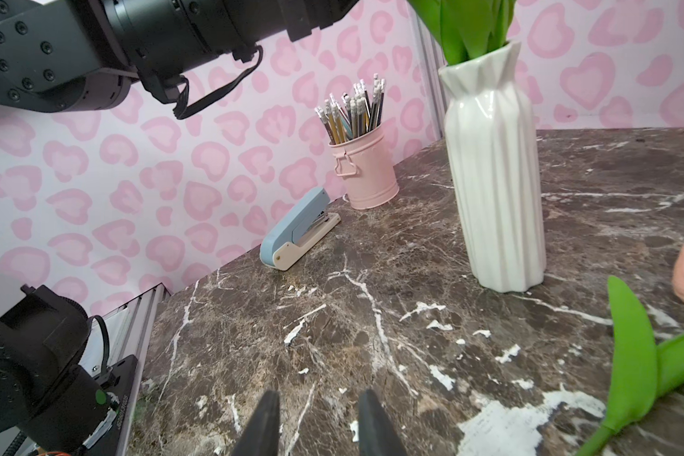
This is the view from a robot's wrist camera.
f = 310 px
Suppose the image is a map with north at the top. Is the white ribbed vase north of the blue stapler? yes
After trading the spots of the white ribbed vase and the blue stapler, which way would the blue stapler have moved in the picture, left or right? right
From the camera's viewpoint, on which side of the white ribbed vase is the blue stapler not located: right or left? right
